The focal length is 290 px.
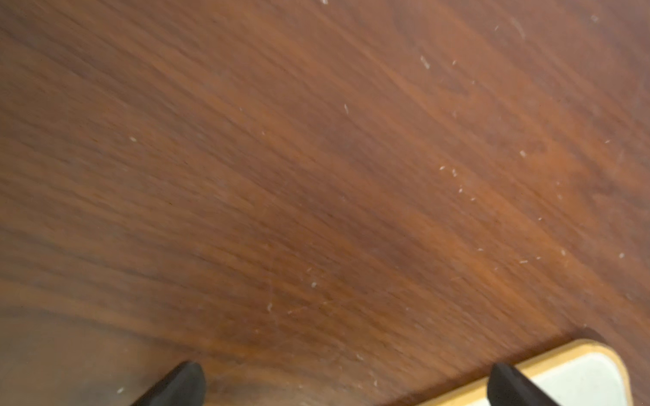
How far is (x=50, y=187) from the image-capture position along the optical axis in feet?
0.34

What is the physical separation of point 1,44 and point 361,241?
142 millimetres

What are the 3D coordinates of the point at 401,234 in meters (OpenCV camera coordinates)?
(0.034, 0.013, 0.126)

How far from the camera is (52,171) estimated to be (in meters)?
0.10

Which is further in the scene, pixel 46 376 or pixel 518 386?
pixel 46 376

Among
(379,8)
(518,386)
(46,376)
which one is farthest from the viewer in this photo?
(379,8)

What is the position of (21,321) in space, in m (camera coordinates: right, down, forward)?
(-0.097, 0.035, 0.100)

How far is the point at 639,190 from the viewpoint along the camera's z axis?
0.16m

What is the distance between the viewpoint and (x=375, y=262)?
4.79 inches

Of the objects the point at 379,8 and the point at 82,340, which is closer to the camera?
the point at 82,340

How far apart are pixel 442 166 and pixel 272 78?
85mm

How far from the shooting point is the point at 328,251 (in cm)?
11.8

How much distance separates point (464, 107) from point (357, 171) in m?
0.07

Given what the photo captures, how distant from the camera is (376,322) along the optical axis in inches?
4.68

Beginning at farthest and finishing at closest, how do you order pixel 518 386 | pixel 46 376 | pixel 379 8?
pixel 379 8, pixel 46 376, pixel 518 386

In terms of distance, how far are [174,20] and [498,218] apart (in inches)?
6.45

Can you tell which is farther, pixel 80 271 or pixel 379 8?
pixel 379 8

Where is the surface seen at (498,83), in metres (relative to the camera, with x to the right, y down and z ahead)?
(0.091, -0.058, 0.145)

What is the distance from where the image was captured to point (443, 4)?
0.14 metres

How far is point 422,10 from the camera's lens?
14.0cm

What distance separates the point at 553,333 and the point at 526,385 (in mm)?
84

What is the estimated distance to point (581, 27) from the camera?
163 millimetres
